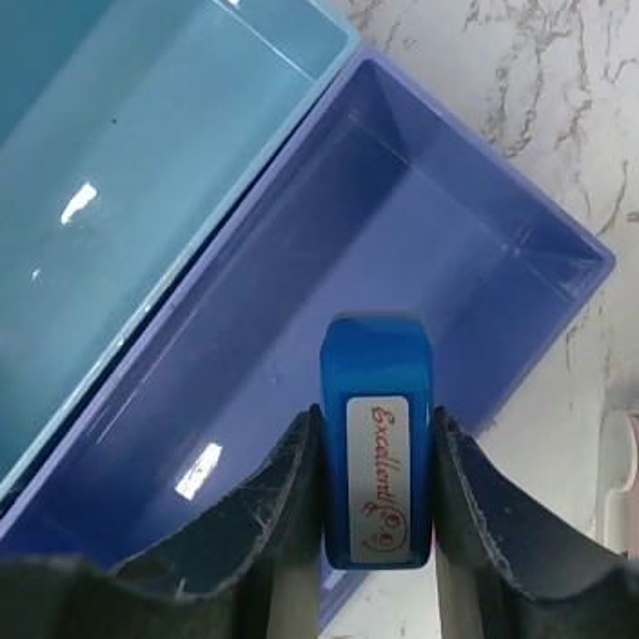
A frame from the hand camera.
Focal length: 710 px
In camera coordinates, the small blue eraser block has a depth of twelve centimetres.
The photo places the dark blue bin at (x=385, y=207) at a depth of twenty-two centimetres.
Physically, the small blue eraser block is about four centimetres in length.
